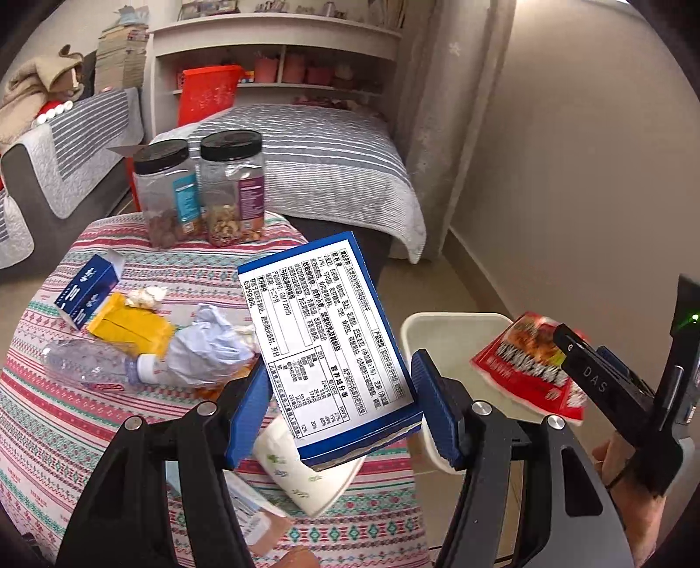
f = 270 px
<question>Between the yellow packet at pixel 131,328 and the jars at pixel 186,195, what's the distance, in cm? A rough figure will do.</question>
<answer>around 20 centimetres</answer>
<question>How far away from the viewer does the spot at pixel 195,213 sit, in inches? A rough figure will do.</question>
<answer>around 14 inches</answer>
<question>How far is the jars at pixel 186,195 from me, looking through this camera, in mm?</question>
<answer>around 329 millimetres</answer>
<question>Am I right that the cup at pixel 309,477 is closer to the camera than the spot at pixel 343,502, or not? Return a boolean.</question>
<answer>true</answer>
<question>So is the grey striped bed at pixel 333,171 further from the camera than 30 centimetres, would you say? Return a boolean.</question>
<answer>true</answer>
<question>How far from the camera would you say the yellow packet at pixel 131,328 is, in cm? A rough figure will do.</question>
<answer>around 25 centimetres</answer>
